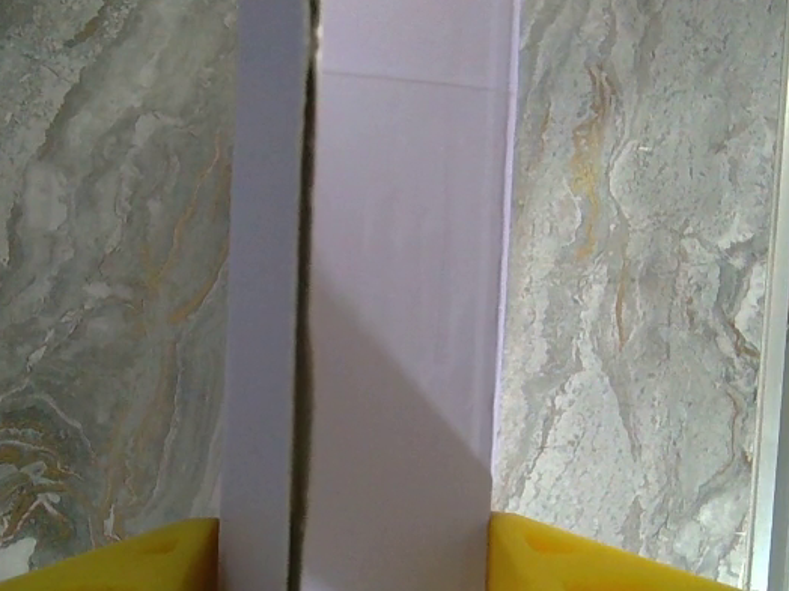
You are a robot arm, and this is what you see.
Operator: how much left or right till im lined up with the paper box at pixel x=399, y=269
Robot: Just about 0.6 cm to the right.
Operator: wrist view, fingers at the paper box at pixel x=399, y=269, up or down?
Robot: Direction: up.
